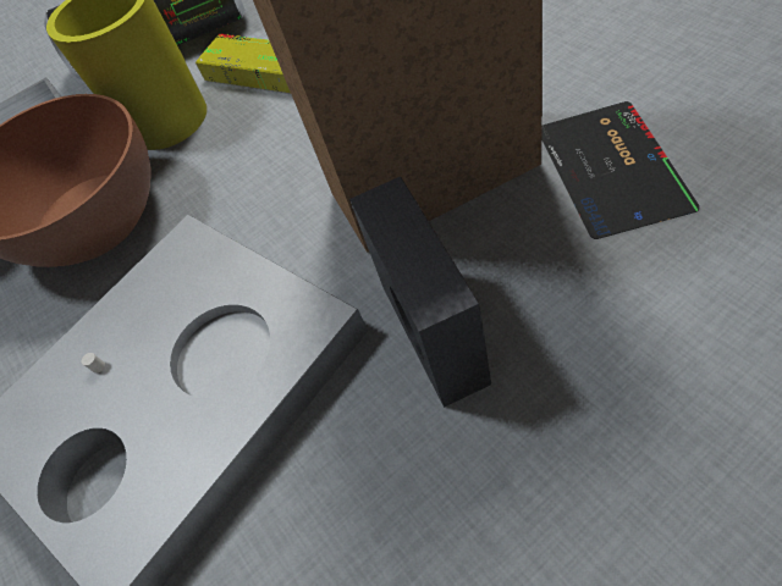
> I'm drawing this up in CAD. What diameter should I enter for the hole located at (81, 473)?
4.1 centimetres
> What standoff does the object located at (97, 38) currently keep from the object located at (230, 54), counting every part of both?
1.3 centimetres
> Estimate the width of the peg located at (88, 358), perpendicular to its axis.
0.7 centimetres
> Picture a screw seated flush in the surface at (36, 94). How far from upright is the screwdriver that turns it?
89°
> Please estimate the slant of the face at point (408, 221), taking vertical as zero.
90°
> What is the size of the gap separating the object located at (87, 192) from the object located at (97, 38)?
0.5 centimetres
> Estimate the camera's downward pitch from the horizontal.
55°
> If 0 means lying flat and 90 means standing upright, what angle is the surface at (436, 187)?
90°
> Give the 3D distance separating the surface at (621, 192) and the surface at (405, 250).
14.0 centimetres
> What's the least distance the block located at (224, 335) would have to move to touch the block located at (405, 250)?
1.6 centimetres
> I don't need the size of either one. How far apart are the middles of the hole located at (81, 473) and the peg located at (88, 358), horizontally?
5.2 centimetres
